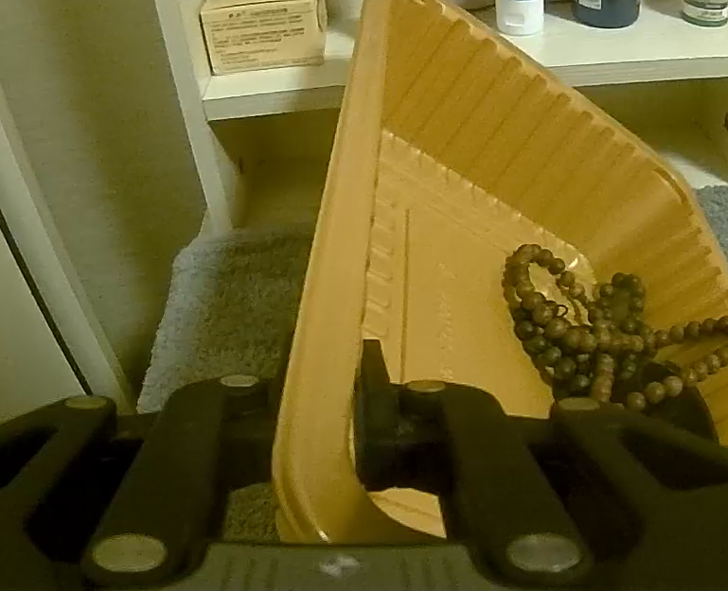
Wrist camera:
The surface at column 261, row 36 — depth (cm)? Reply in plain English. From where the picture was taken, the surface at column 261, row 36 is about 35 cm away.
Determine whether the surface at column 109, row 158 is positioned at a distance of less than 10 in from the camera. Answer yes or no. no
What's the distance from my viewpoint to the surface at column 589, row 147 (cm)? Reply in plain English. Along the camera's viewing axis, the surface at column 589, row 147 is 34 cm out.
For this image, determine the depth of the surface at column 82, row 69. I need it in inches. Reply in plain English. Seen from the camera, the surface at column 82, row 69 lies at a depth of 17 in.
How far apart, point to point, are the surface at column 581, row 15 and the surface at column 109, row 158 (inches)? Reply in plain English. The segment joining the surface at column 581, row 15 and the surface at column 109, row 158 has a length of 13 in.
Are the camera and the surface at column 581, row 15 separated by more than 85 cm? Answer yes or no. no
